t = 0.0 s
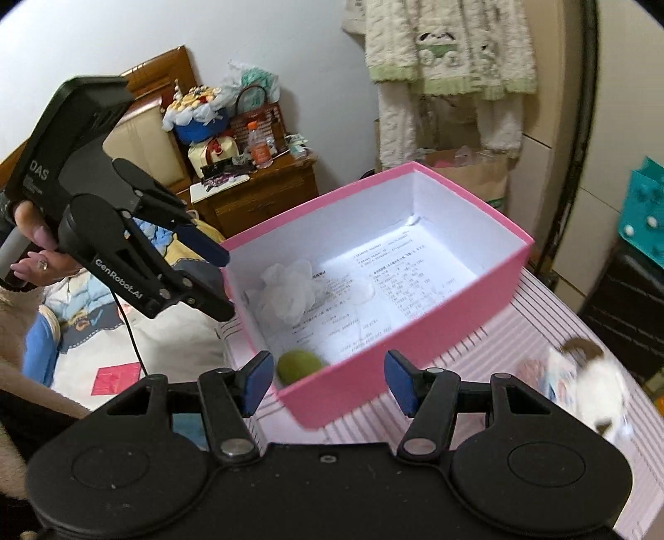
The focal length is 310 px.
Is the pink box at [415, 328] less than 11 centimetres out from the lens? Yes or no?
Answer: no
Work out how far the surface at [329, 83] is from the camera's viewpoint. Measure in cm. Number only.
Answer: 118.5
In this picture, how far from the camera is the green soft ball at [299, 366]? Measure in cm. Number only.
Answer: 30.7
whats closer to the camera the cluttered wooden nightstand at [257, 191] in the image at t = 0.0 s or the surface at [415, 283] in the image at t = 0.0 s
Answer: surface at [415, 283] in the image at t = 0.0 s
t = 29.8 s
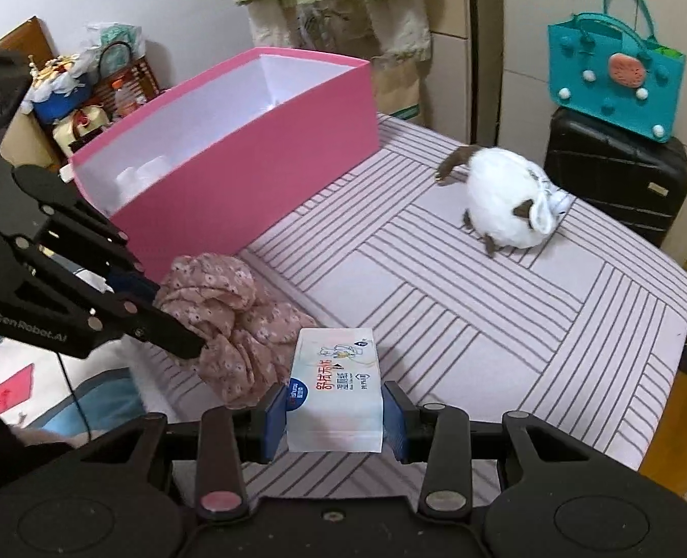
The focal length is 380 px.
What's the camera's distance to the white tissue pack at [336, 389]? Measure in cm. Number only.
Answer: 14.5
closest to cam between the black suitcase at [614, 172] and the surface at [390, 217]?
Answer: surface at [390, 217]
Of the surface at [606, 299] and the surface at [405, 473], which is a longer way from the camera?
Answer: surface at [606, 299]
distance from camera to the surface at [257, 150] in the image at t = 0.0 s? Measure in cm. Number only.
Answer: 98.8
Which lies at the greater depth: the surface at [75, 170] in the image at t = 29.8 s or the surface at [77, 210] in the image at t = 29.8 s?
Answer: surface at [75, 170] in the image at t = 29.8 s
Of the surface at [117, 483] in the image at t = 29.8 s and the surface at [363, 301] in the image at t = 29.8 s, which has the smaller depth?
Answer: surface at [117, 483] in the image at t = 29.8 s
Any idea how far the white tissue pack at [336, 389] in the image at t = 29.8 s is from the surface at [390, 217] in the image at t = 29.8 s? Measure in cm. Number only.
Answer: 22.8
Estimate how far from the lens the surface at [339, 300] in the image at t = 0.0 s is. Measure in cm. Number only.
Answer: 39.2
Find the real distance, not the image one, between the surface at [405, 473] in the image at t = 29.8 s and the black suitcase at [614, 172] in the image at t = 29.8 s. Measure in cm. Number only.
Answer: 78.3
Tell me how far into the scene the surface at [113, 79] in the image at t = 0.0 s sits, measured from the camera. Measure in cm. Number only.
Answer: 13.3
